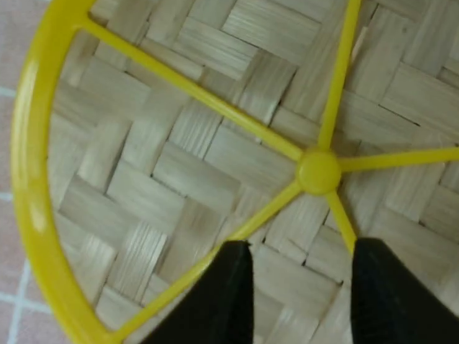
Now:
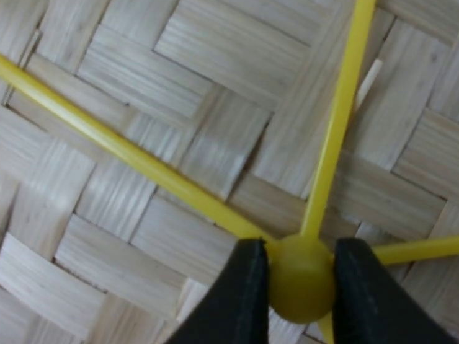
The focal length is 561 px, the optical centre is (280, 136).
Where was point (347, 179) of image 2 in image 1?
moved
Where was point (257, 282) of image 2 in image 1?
on the gripper
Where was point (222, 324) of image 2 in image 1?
on the gripper
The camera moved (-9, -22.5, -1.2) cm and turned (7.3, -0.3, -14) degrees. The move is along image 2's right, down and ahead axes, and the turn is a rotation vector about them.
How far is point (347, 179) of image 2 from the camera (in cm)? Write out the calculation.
Match in image 1: it moved, so can't triangulate
Depth by eye ≈ 12.8 cm
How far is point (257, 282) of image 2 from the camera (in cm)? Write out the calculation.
Match in image 1: it moves with the camera, so can't triangulate
Depth by eye ≈ 9.6 cm
